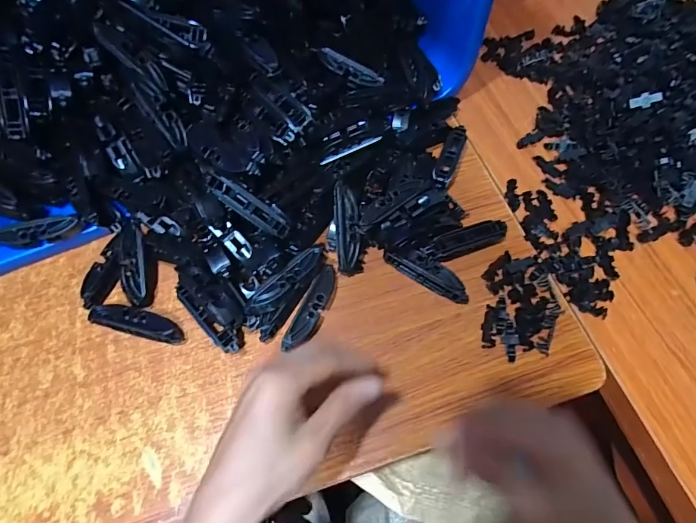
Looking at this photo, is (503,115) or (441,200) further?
(503,115)

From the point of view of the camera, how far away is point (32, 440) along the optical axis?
1.012 ft

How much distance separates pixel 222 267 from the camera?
0.33 meters

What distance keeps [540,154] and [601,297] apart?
168mm

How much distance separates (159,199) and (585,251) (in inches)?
15.11

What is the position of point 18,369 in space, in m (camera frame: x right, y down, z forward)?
(-0.271, 0.088, 0.334)

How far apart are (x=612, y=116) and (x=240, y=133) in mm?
376

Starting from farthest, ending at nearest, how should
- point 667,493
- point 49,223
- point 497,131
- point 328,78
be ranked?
point 497,131
point 328,78
point 49,223
point 667,493

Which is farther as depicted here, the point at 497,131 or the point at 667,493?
the point at 497,131

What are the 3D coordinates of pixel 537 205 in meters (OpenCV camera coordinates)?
(0.186, -0.055, 0.399)

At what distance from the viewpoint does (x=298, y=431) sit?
0.23 meters

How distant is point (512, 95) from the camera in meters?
0.47

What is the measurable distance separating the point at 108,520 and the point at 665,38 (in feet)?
2.36

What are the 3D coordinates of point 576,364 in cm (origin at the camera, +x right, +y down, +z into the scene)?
(18.5, 8.4, 32.9)

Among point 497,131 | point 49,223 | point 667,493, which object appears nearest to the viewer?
point 667,493

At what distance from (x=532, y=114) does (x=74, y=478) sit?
543mm

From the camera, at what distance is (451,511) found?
347 mm

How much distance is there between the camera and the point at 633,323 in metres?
0.35

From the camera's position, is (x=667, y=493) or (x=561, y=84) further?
(x=561, y=84)

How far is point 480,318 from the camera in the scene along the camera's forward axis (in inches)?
13.71

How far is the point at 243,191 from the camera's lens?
0.33 meters

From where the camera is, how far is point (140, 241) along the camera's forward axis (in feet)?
1.18

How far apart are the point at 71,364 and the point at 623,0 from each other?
734 mm
